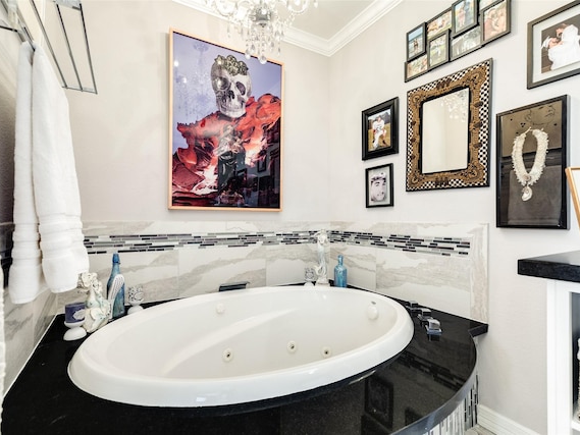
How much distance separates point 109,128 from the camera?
5.34ft

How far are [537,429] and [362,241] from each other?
1267mm

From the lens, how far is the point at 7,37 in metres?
0.88

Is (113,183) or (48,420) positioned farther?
(113,183)

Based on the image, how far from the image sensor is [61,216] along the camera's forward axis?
745mm

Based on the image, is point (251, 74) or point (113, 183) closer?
point (113, 183)

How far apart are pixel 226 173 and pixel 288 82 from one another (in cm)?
92

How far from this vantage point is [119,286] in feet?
4.80

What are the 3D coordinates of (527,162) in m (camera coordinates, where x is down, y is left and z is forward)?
(-0.24, -1.05, 1.27)

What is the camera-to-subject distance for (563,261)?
26.6 inches

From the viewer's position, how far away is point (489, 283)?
4.68ft

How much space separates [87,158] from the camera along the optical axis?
1.58m

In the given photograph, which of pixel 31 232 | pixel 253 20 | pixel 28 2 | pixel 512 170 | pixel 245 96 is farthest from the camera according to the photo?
pixel 245 96

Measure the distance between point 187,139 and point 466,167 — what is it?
164 centimetres

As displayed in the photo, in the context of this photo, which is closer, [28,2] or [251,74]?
[28,2]

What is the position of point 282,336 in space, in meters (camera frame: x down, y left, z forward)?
(0.74, 0.05, 1.75)

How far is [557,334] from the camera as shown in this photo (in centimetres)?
65

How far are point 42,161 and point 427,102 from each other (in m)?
1.83

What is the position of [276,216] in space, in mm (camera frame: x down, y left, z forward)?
(-8, 104, 2196)

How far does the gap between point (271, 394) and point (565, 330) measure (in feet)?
2.41

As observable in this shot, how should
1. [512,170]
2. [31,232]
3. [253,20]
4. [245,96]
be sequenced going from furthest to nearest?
[245,96] → [253,20] → [512,170] → [31,232]

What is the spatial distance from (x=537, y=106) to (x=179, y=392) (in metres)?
1.73

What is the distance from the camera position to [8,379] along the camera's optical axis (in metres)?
0.84
